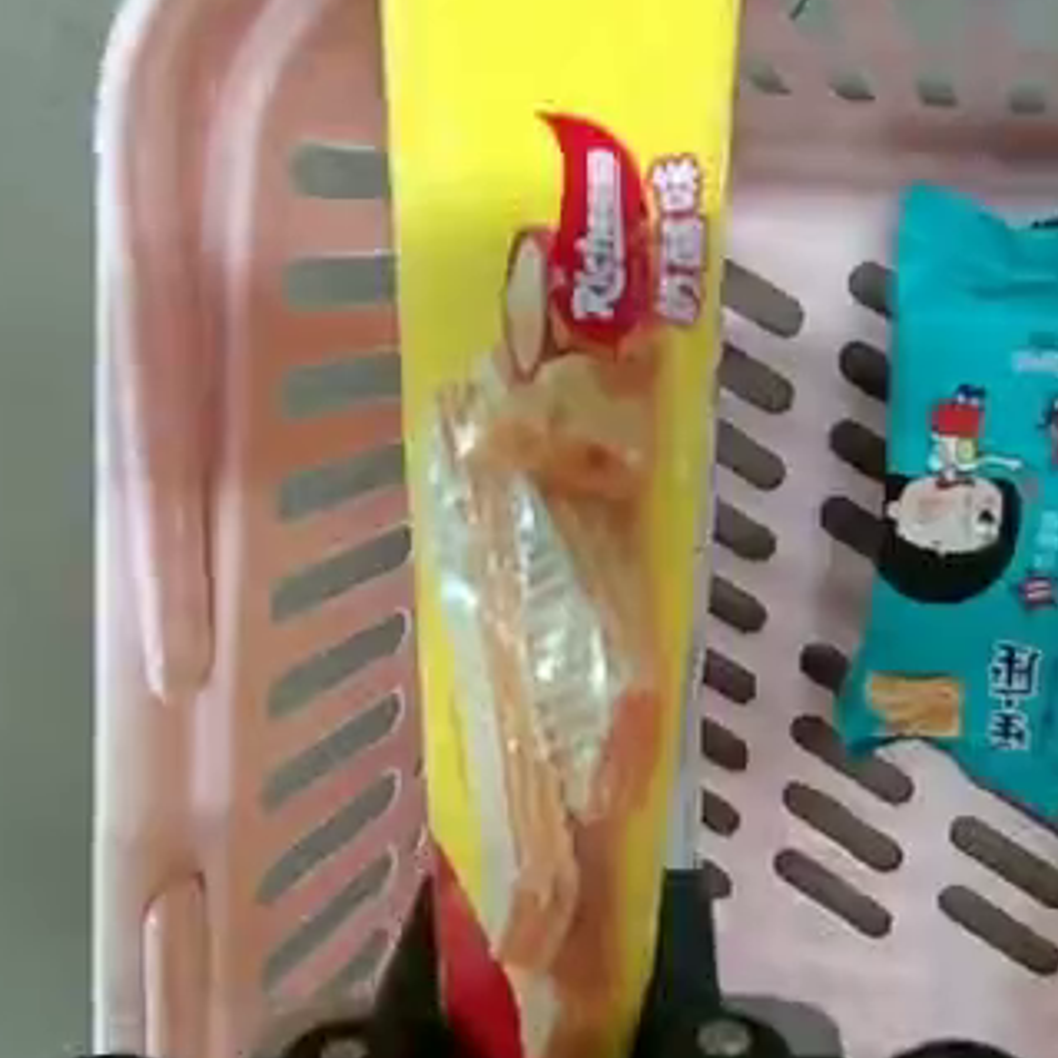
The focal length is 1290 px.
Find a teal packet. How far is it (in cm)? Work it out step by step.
Location: (1019, 320)
Edges: (961, 763), (1029, 227)
Size in pixels = √((1029 − 961)² + (763 − 227)²) = 540 px
Physical size ≈ 11.2 cm
Depth = focal length × physical size / size in pixels = 1290 × 11.2 / 540 = 26.8 cm
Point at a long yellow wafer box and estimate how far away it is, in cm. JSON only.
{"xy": [555, 54], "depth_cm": 11.3}
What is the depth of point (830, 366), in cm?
29.7
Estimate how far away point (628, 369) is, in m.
0.112
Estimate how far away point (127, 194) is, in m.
0.165
